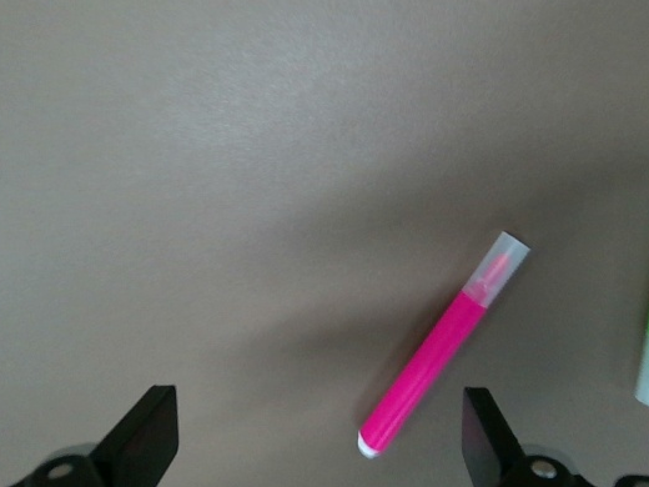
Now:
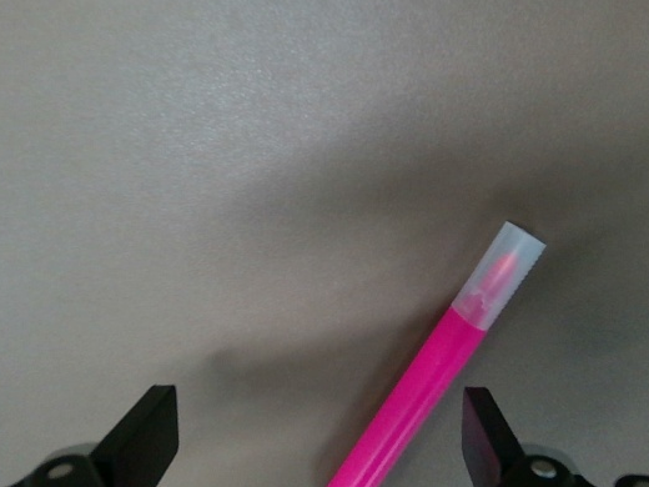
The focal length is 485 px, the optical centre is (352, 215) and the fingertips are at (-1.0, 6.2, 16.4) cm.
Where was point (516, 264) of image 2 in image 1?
[508, 261]
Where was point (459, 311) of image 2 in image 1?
[468, 293]
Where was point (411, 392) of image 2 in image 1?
[432, 350]
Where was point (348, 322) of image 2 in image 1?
[386, 300]
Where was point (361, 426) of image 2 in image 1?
[395, 373]
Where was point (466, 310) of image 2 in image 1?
[472, 292]
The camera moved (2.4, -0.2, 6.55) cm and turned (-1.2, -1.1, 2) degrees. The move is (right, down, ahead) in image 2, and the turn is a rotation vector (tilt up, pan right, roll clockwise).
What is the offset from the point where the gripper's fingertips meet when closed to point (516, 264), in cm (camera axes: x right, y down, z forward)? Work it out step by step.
Match in image 1: (508, 261)
Lens distortion: small, but the shift is too small to rely on once the turn is undone
Depth by eye: about 15.9 cm
Right of the camera = (x - centre x) * depth / focal length = (516 - 352) * 15.9 / 485 = 5.4 cm
Down from the camera = (y - centre y) * depth / focal length = (264 - 215) * 15.9 / 485 = 1.6 cm
From the fingertips = (right, down, depth) - fingertips = (5.4, 1.6, 15.9) - (-1.0, 6.2, 16.4) = (6.4, -4.6, -0.5) cm
Between the fingers? no
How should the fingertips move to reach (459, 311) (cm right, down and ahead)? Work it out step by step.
Match in image 1: (468, 293)
Lens distortion: small
Corrected for the turn = (468, 293) rotated by (1.2, 1.1, -2) degrees = (480, 279)
Shift in y = 279 - 311 = -32 px
Pixels from centre = 279 - 215 = 64 px
Depth = (focal length * move down - pixels from centre * move ahead) / shift = (485 * (-0.2) - 64 * 6.55) / (-32) = (-97 - 419.2) / (-32) = -516.2 / (-32) = 16.1 cm
Right of the camera = (x - centre x) * depth / focal length = (459 - 352) * 16.1 / 485 = 3.6 cm
Down from the camera = (y - centre y) * depth / focal length = (311 - 215) * 16.1 / 485 = 3.2 cm
From the fingertips = (right, down, depth) - fingertips = (3.6, 3.2, 16.1) - (-1.0, 6.2, 16.4) = (4.6, -3.0, -0.3) cm
Between the fingers? no
